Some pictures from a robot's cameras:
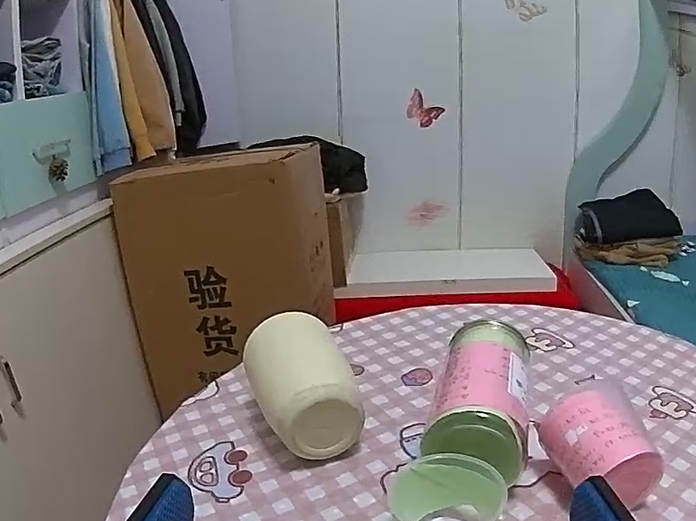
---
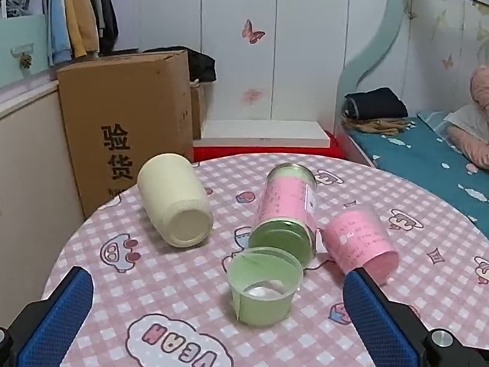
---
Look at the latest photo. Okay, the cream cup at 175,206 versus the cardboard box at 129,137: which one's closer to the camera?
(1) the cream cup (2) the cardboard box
1

